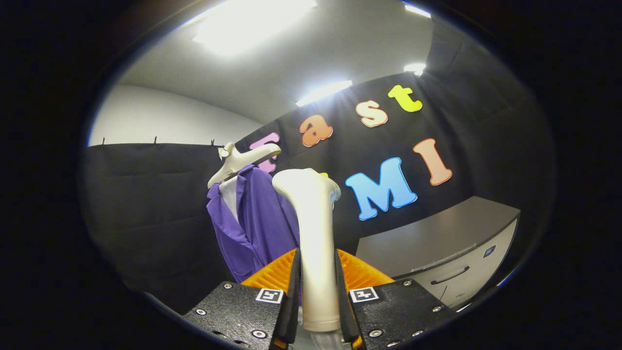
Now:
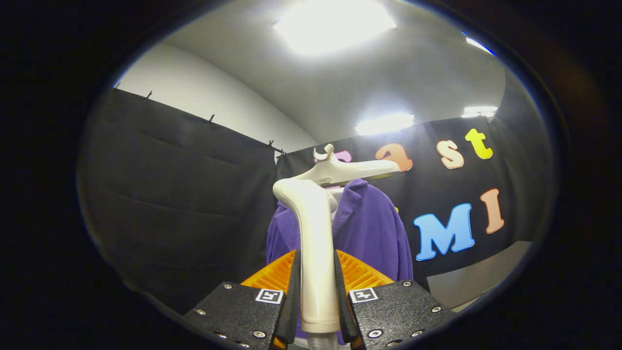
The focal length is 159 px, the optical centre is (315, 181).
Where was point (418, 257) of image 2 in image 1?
[361, 217]
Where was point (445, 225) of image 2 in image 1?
[377, 182]
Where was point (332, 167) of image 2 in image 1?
[233, 160]
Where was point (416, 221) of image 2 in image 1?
[347, 182]
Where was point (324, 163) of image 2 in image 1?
[229, 158]
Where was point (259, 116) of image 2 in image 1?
[199, 118]
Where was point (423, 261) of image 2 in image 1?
[366, 220]
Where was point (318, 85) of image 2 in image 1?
[245, 74]
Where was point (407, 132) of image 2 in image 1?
[327, 102]
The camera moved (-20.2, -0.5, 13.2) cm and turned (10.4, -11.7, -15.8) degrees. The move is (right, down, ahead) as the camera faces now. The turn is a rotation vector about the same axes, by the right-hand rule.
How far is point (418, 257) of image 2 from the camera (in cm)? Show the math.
In image 1: (361, 217)
Lens distortion: too large to triangulate
Depth ≈ 59.8 cm
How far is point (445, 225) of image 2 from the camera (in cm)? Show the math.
In image 1: (377, 182)
Lens distortion: too large to triangulate
Depth ≈ 58.5 cm
